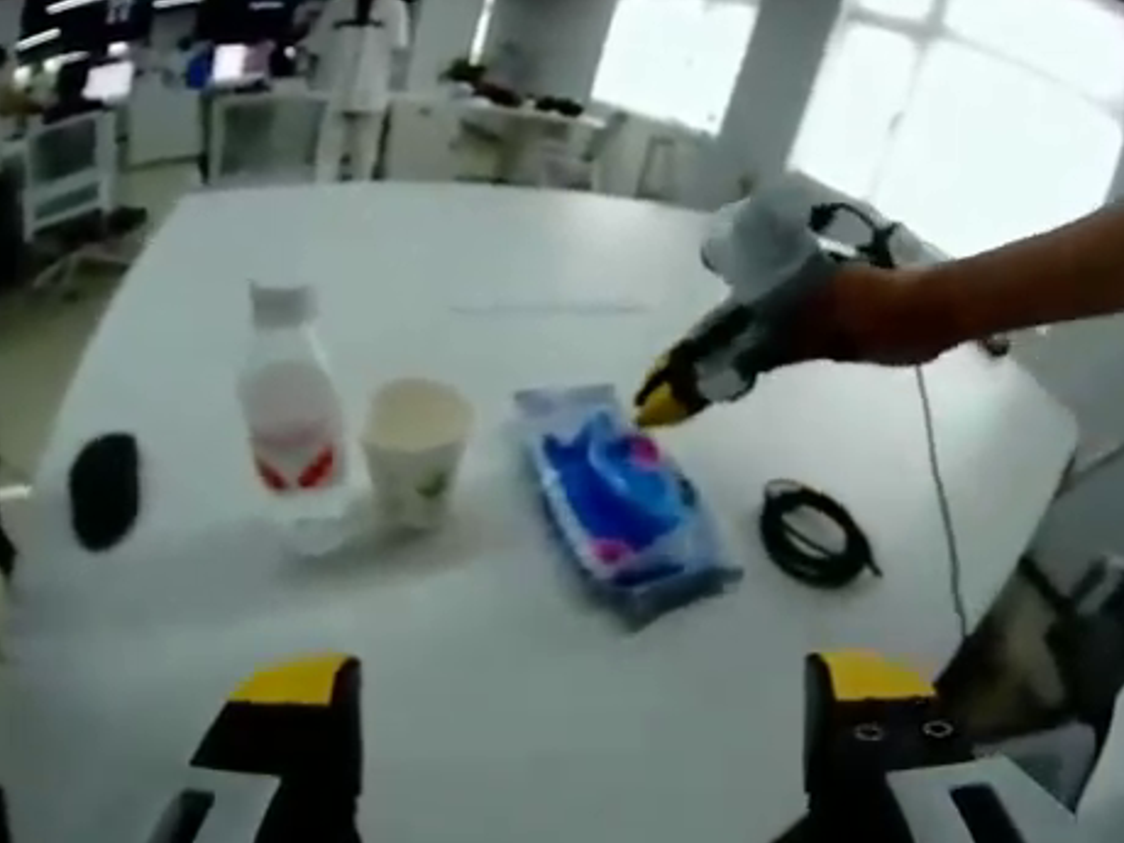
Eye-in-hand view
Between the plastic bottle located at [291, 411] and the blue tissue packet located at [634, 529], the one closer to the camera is the plastic bottle.
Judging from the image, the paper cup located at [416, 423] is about 9 cm long.
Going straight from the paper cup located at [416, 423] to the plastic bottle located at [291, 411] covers 9 cm.
